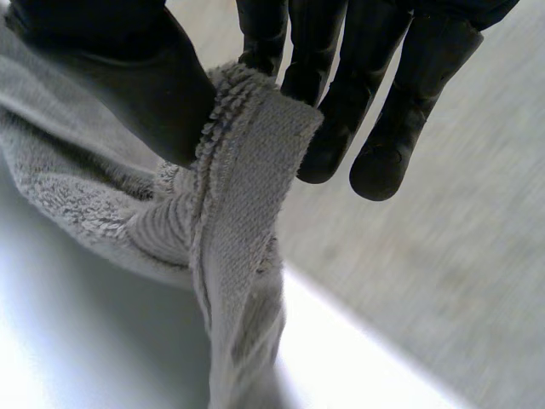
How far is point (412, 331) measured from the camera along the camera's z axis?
1.841 ft

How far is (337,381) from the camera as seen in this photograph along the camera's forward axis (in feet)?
1.467

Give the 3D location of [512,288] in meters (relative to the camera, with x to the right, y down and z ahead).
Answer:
(0.367, 0.131, 0.502)

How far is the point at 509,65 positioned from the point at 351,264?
1.313 ft

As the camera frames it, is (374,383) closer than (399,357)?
Yes

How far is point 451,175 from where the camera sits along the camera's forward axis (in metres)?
0.537

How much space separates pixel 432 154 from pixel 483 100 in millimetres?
108

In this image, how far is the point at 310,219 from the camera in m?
0.640

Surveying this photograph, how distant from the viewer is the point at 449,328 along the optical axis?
53.8 centimetres

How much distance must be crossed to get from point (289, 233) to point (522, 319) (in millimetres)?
392

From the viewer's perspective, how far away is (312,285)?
63.4cm

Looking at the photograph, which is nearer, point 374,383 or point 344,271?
point 374,383

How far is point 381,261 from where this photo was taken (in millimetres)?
584

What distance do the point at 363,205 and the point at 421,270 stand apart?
14.4 cm

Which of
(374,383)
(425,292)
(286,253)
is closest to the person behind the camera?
(374,383)

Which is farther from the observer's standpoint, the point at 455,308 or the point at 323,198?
the point at 323,198

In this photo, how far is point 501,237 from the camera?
1.669 feet

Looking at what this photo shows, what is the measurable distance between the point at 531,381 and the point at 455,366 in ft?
0.323

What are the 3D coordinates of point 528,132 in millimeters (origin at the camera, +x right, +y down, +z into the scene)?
(385, -103, 494)

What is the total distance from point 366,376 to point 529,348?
0.819ft

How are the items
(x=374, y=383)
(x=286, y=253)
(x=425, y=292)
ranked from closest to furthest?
(x=374, y=383) → (x=425, y=292) → (x=286, y=253)

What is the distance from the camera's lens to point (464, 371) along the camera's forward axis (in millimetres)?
529

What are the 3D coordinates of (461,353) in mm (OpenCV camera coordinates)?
(306, 242, 530)
